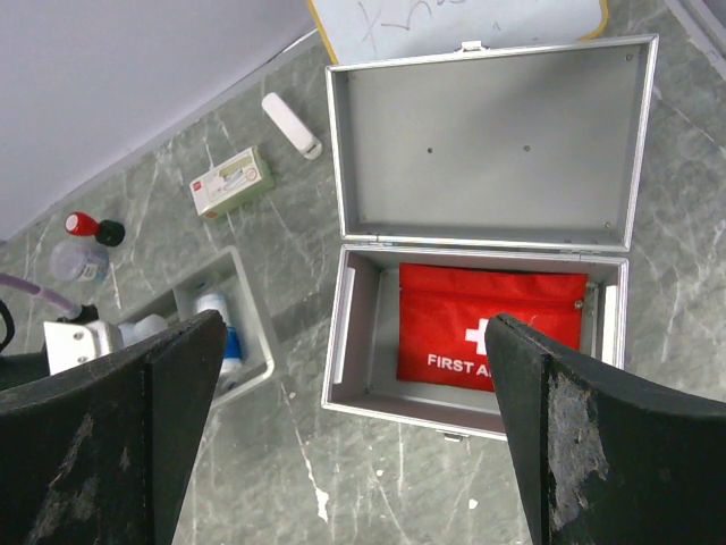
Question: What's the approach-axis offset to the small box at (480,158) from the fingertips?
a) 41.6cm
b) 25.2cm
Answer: b

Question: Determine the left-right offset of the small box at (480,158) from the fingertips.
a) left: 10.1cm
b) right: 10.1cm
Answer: b

